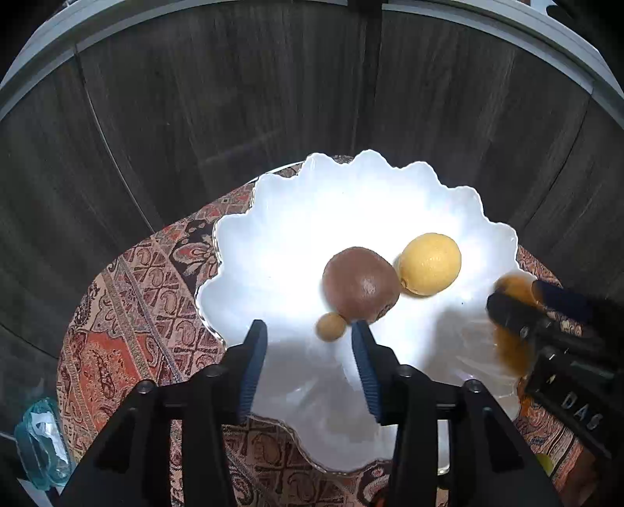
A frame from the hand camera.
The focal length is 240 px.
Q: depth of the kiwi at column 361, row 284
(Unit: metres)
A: 0.167
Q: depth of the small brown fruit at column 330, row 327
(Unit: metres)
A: 0.180
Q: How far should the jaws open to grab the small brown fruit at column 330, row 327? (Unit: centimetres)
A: 2.5
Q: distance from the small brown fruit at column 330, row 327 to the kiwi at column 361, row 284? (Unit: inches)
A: 1.6
